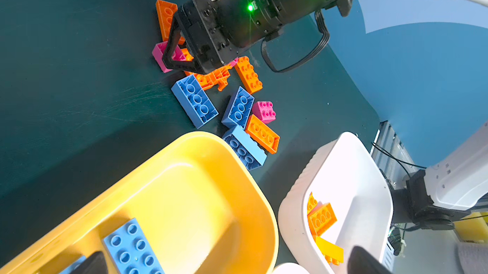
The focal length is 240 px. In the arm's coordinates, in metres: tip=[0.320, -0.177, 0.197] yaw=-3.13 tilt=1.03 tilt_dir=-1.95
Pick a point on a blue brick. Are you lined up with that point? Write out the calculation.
Blue brick: pixel (140, 270)
Spot straight below the gripper: (126, 252)
Gap right in the image ~ 0.014 m
Gap up in the image ~ -0.014 m
Image right, in the arm's axes = (cos(yaw), sin(yaw)) = (cos(-3.13), sin(-3.13)) = (-1.000, -0.012)
Image up, in the arm's axes = (-sin(yaw), cos(yaw)) = (0.012, -1.000)
Move = gap right * image right + gap up * image up = 0.014 * (-1.000, -0.012) + (-0.014) * (0.012, -1.000) = (-0.014, 0.014) m
New position = tip + move = (0.320, -0.177) + (-0.014, 0.014) = (0.306, -0.163) m
Distance to move = sqrt((-0.014)**2 + 0.014**2) = 0.01980 m
Lined up (within 0.02 m)? 0.01980 < 0.02, so yes
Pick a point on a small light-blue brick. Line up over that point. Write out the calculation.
Small light-blue brick: pixel (235, 137)
Spot straight below the gripper: (126, 252)
Gap right in the image ~ 0.118 m
Gap up in the image ~ 0.128 m
Image right, in the arm's axes = (cos(yaw), sin(yaw)) = (cos(-3.13), sin(-3.13)) = (-1.000, -0.012)
Image up, in the arm's axes = (-sin(yaw), cos(yaw)) = (0.012, -1.000)
Move = gap right * image right + gap up * image up = 0.118 * (-1.000, -0.012) + 0.128 * (0.012, -1.000) = (-0.116, -0.129) m
New position = tip + move = (0.320, -0.177) + (-0.116, -0.129) = (0.204, -0.306) m
Distance to move = sqrt((-0.116)**2 + (-0.129)**2) = 0.173 m
Lined up already (within 0.02 m)? 0.173 >= 0.02, so no
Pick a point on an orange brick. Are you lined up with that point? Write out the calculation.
Orange brick: pixel (244, 69)
Spot straight below the gripper: (126, 252)
Gap right in the image ~ 0.151 m
Gap up in the image ~ 0.255 m
Image right, in the arm's axes = (cos(yaw), sin(yaw)) = (cos(-3.13), sin(-3.13)) = (-1.000, -0.012)
Image up, in the arm's axes = (-sin(yaw), cos(yaw)) = (0.012, -1.000)
Move = gap right * image right + gap up * image up = 0.151 * (-1.000, -0.012) + 0.255 * (0.012, -1.000) = (-0.148, -0.257) m
New position = tip + move = (0.320, -0.177) + (-0.148, -0.257) = (0.172, -0.434) m
Distance to move = sqrt((-0.148)**2 + (-0.257)**2) = 0.297 m
Lined up (within 0.02 m)? 0.297 >= 0.02, so no
